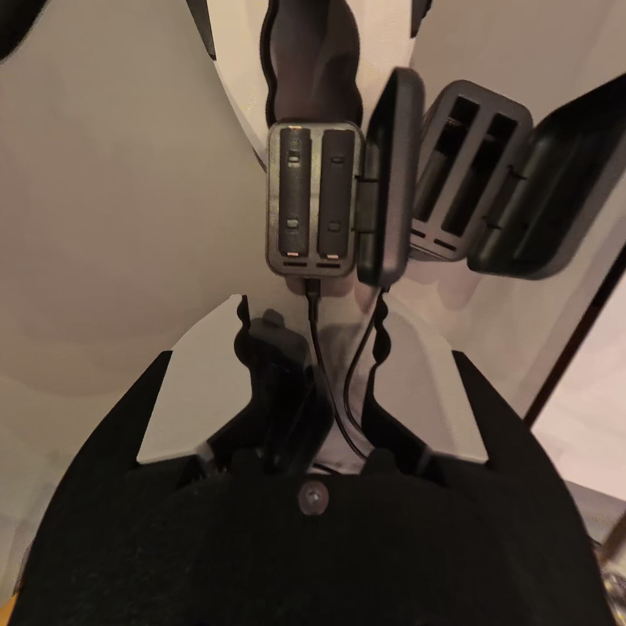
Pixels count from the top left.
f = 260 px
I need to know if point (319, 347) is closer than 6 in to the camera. No.
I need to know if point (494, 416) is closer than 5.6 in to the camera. Yes.
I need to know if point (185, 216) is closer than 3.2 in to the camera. No.
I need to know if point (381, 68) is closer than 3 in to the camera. No.
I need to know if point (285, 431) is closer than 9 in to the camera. Yes.
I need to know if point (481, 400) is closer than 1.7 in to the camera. No.
